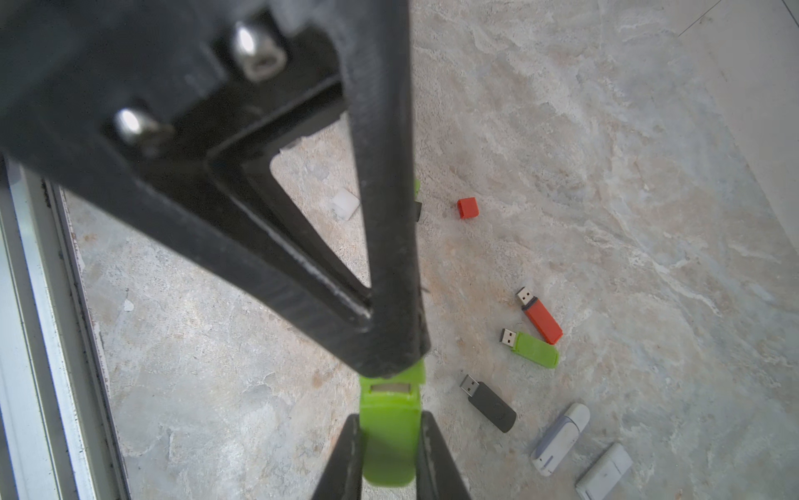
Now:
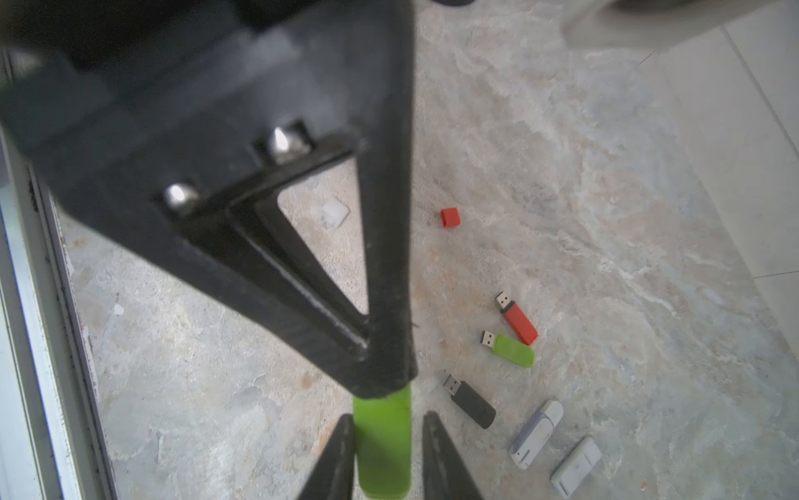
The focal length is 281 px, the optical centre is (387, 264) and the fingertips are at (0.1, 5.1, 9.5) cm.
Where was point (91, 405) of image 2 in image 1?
[104, 400]
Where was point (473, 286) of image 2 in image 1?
[492, 281]
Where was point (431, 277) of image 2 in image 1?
[447, 271]
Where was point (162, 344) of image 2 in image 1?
[171, 340]
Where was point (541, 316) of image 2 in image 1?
[566, 313]
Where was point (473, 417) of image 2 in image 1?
[492, 419]
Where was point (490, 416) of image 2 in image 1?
[510, 419]
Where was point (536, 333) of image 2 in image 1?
[560, 332]
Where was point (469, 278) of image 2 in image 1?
[488, 273]
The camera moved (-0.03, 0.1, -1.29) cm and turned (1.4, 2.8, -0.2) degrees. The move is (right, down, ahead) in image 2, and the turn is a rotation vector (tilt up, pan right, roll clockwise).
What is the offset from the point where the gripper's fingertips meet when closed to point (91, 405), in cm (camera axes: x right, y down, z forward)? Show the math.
Match in image 1: (104, 400)
Lens distortion: small
With the camera's turn undone = (104, 400) rotated by (-1.4, -2.8, 0.2) degrees = (70, 415)
Shift in x = 70 - 91 = -21 px
Pixels from centre = 70 - 387 = -317 px
Depth = (focal length · move right - pixels from centre · move ahead) / shift = (281 · (-0.03) - (-317) · (-1.29)) / (-21) = (-8.43 - 408.93) / (-21) = -417.36 / (-21) = 19.9 cm
Right of the camera ≈ -21.1 cm
Down from the camera ≈ 9.3 cm
Offset = (right, down, depth) - fingertips = (-21.1, 9.3, 19.9) - (0.1, 5.1, 9.5) = (-21.2, 4.2, 10.4) cm
Would the fingertips close on that exact spot? no
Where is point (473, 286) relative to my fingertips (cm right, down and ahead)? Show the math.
Match in image 1: (492, 281)
Lens distortion: small
With the camera's turn undone = (492, 281) rotated by (-1.4, -2.8, 0.2) degrees = (477, 288)
Shift in x = 477 - 473 = 4 px, too small to triangulate
Depth by eye ≈ 28.5 cm
Right of the camera = (x - centre x) · depth / focal length = (473 - 387) · 28.5 / 281 = 8.7 cm
Down from the camera = (y - centre y) · depth / focal length = (286 - 264) · 28.5 / 281 = 2.2 cm
Offset = (right, down, depth) - fingertips = (8.7, 2.2, 28.5) - (0.1, 5.1, 9.5) = (8.6, -2.9, 19.0) cm
Would the fingertips close on that exact spot? no
